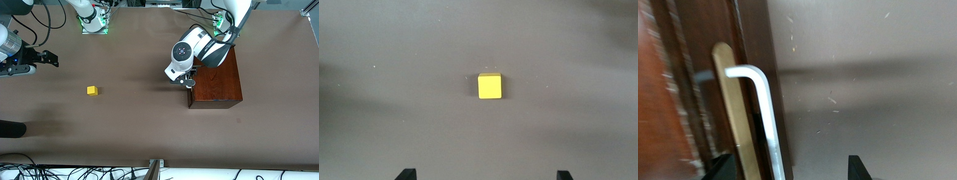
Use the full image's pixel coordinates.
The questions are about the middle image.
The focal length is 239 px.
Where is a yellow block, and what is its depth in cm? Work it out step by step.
Position in the image: (489, 86)
Edges: (489, 73), (490, 98)
Apparent size = sqrt((490 - 489)^2 + (98 - 73)^2) = 25 px
Real size ≈ 5.5 cm
Depth = focal length * real size / apparent size = 239 * 5.5 / 25 = 52.6 cm
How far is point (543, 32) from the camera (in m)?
0.541
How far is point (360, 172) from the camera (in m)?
0.623
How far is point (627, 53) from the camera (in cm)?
55.0
